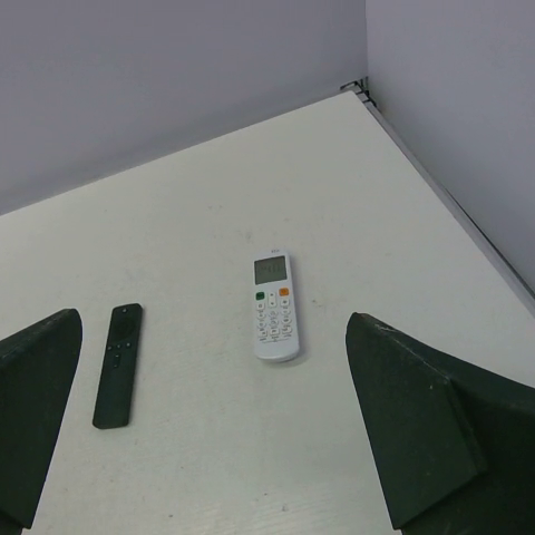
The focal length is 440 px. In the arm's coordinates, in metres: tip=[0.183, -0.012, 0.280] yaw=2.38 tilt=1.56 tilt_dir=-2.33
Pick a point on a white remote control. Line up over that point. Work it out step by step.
White remote control: at (273, 295)
Going straight down, the gripper lands at: (318, 499)
Gap right in the image ≈ -0.019 m
Gap up in the image ≈ 0.201 m
Image right, in the arm's axes = (cos(yaw), sin(yaw)) = (cos(2.38), sin(2.38)) = (-0.724, 0.690)
Image up, in the arm's axes = (-sin(yaw), cos(yaw)) = (-0.690, -0.724)
Move = gap right × image right + gap up × image up = -0.019 × (-0.724, 0.690) + 0.201 × (-0.690, -0.724) = (-0.125, -0.159) m
Goal = tip + move = (0.183, -0.012) + (-0.125, -0.159) = (0.058, -0.171) m
Distance to move = √((-0.125)² + (-0.159)²) = 0.202 m
Lined up to begin with (within 0.02 m)? 0.202 ≥ 0.02, so no
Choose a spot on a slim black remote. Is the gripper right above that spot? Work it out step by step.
Slim black remote: at (113, 409)
Going straight down, the gripper lands at: (318, 499)
Gap right in the image ≈ -0.197 m
Gap up in the image ≈ 0.095 m
Image right, in the arm's axes = (cos(yaw), sin(yaw)) = (cos(2.38), sin(2.38)) = (-0.724, 0.690)
Image up, in the arm's axes = (-sin(yaw), cos(yaw)) = (-0.690, -0.724)
Move = gap right × image right + gap up × image up = -0.197 × (-0.724, 0.690) + 0.095 × (-0.690, -0.724) = (0.077, -0.205) m
Goal = tip + move = (0.183, -0.012) + (0.077, -0.205) = (0.260, -0.217) m
Distance to move = √(0.077² + (-0.205)²) = 0.219 m
Lined up (within 0.02 m)? 0.219 ≥ 0.02, so no
